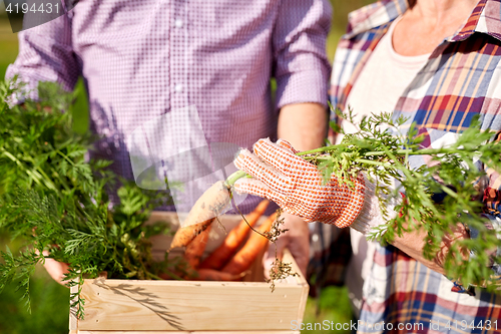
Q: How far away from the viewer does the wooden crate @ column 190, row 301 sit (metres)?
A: 0.598 metres.
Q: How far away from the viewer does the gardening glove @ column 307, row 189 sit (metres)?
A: 0.527 metres.
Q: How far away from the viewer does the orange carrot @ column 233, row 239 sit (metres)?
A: 0.741 metres.
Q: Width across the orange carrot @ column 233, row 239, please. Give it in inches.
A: I'd estimate 1.1 inches.
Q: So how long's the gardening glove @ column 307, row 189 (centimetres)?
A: It measures roughly 19.1 centimetres.
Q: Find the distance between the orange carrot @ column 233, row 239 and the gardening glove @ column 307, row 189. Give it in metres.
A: Somewhere around 0.251 metres.
